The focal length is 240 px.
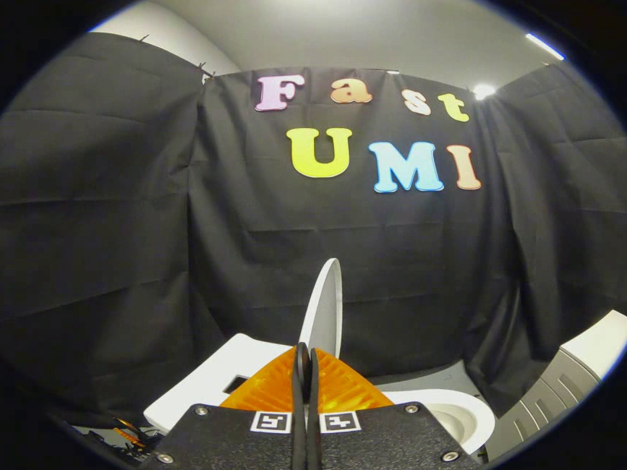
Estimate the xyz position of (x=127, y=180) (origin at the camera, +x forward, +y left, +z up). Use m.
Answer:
(0.673, 0.700, 0.254)

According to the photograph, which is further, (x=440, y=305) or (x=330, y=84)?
(x=330, y=84)

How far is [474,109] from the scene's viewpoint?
1.119 m

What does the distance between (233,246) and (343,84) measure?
4.073 ft

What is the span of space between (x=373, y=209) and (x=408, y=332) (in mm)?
723

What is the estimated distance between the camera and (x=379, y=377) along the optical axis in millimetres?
1019

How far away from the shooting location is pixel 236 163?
1069mm

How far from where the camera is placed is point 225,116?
3.585 ft

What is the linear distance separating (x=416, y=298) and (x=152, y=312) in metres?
1.168

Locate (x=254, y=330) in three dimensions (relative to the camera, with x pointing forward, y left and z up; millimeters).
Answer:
(1027, 283, -524)

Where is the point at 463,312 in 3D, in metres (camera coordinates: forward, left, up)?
(1.032, -0.812, -0.460)

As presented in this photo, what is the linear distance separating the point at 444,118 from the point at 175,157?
4.933 ft

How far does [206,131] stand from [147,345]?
1.172m

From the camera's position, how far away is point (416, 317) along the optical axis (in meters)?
1.035

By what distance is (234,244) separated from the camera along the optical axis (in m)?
1.057

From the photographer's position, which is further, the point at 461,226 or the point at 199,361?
the point at 461,226

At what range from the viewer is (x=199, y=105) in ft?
3.471

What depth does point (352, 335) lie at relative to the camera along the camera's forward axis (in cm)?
103.9

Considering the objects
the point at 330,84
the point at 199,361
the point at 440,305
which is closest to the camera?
the point at 199,361

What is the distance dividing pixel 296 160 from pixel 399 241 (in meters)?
0.669

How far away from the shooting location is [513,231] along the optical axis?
930mm

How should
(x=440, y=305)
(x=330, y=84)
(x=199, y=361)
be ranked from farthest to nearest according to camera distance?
(x=330, y=84)
(x=440, y=305)
(x=199, y=361)
